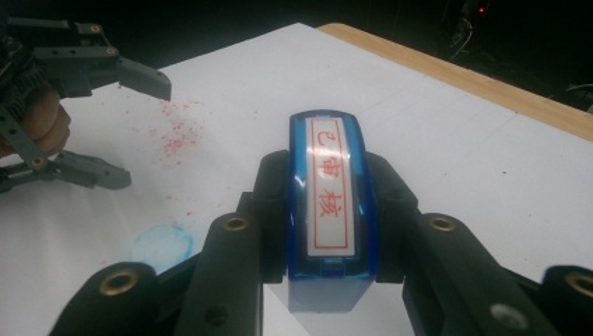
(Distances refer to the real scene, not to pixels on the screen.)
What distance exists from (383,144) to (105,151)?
29.2 cm

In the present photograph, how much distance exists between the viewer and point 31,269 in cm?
22.5

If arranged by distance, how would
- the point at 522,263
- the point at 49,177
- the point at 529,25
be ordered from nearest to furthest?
the point at 49,177
the point at 522,263
the point at 529,25

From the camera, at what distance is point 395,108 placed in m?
0.362

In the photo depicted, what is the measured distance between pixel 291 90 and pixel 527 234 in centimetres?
29.0

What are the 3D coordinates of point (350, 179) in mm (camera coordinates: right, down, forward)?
(15, 3, 83)

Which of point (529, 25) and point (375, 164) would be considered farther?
point (529, 25)

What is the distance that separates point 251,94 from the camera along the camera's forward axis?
392mm

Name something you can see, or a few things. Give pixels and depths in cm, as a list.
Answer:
- blue stamp (329,210): 8.0 cm

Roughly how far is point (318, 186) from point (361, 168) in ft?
0.045

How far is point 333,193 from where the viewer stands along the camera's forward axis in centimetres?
8.1

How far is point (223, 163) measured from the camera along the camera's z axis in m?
0.302

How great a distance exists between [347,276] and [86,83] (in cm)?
23.7

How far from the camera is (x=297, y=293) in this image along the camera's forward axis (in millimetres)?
85

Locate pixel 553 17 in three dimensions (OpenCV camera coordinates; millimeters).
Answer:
(1128, -659, 1326)

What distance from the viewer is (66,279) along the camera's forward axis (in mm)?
219

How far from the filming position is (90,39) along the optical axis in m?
0.218

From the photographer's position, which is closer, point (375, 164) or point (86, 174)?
point (375, 164)
